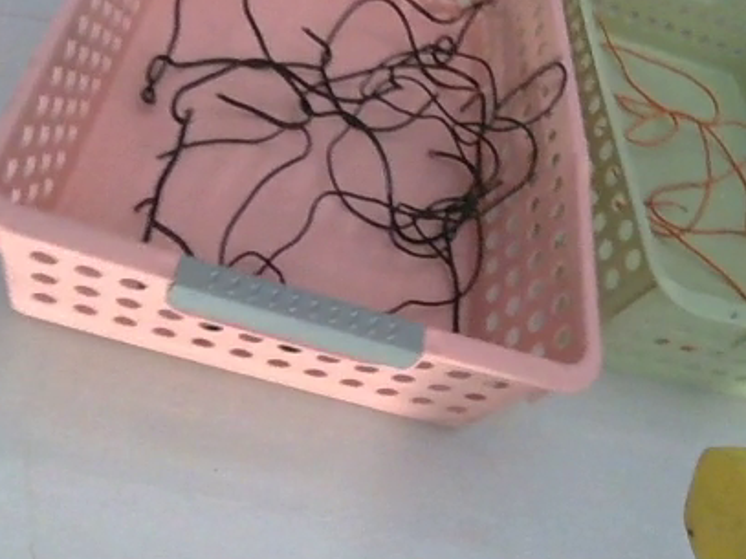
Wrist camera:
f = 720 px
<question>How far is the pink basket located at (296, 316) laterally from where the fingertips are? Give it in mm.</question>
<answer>8 millimeters left.</answer>
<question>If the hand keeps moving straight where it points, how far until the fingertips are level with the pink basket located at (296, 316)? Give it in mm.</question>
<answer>About 113 millimeters.</answer>
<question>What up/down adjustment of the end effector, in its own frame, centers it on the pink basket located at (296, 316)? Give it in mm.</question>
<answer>48 millimeters down.</answer>
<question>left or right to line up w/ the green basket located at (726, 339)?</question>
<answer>Right.</answer>
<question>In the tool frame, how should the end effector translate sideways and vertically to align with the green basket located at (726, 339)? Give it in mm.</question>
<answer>167 millimeters right / 101 millimeters down.</answer>
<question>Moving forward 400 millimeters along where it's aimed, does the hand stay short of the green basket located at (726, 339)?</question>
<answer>Nope.</answer>
